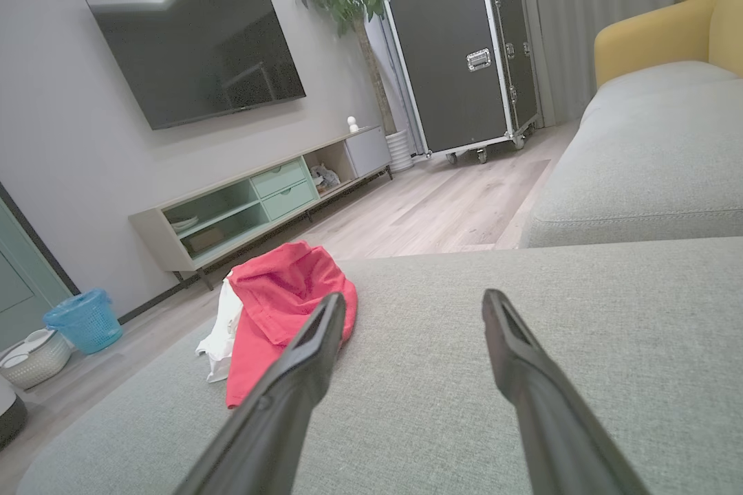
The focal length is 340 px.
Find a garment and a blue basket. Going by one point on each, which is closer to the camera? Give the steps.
Garment: at (281, 282), depth: about 38.7 cm
Blue basket: at (80, 318), depth: about 148.6 cm
Compare the depths: 38.7 < 148.6
Closer: garment
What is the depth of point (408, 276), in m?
0.432
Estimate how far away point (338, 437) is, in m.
0.241
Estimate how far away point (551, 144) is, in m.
2.499
